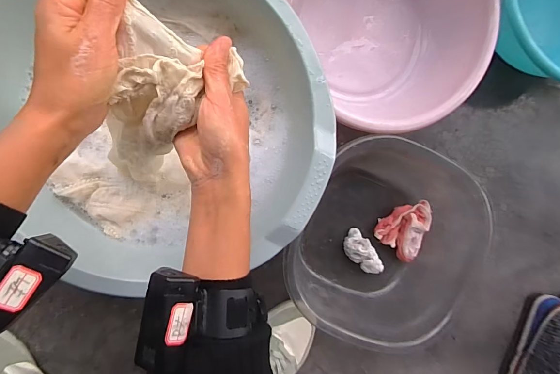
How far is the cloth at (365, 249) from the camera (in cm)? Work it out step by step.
Edge pixels: (346, 235), (382, 272)
True size ~ 8.8 cm
Size in the image = sqrt((382 - 346)**2 + (272 - 235)**2) = 52 px
Focal length ~ 340 px
Depth = focal length * true size / size in the image = 340 * 8.8 / 52 = 57.5 cm
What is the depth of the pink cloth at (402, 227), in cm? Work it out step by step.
Edge pixels: (405, 204), (405, 262)
True size ~ 9.9 cm
Size in the image = 262 - 204 = 58 px
Depth = focal length * true size / size in the image = 340 * 9.9 / 58 = 58.0 cm
